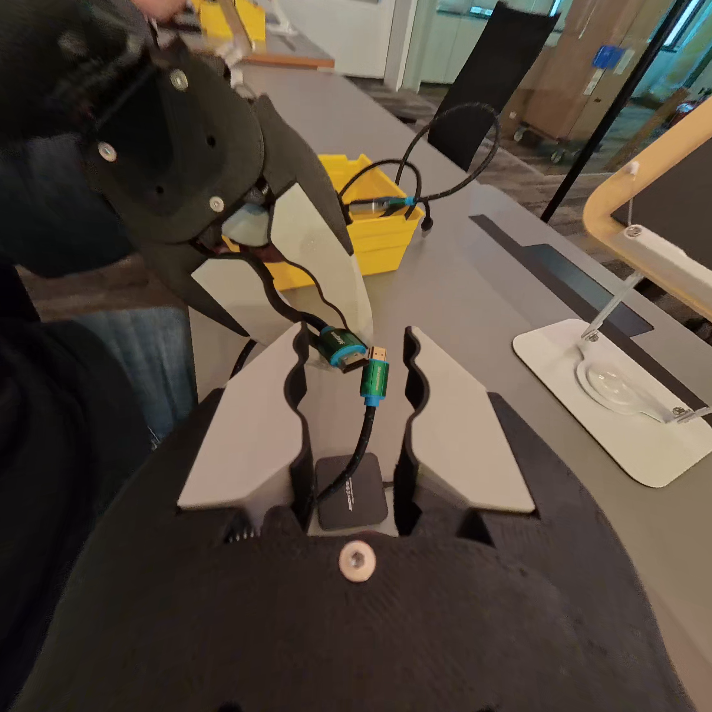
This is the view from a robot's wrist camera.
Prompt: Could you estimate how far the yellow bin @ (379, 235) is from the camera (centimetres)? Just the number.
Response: 42.2

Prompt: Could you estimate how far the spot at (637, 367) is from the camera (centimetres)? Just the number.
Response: 42.7

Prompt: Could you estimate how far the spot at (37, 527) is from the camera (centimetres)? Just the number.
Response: 19.8

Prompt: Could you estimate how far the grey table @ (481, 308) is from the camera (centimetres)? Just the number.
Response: 47.4

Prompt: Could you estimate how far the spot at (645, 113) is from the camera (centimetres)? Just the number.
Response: 403.1

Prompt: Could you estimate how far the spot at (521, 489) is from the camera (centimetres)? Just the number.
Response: 6.5

